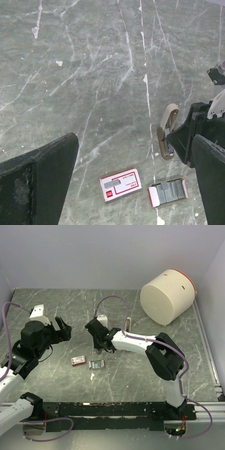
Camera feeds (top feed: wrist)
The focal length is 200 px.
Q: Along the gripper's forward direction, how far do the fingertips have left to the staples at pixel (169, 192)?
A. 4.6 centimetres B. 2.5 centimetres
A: A. 4.6 centimetres
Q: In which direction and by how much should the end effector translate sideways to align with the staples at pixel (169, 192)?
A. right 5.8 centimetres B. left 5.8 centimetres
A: A. right 5.8 centimetres
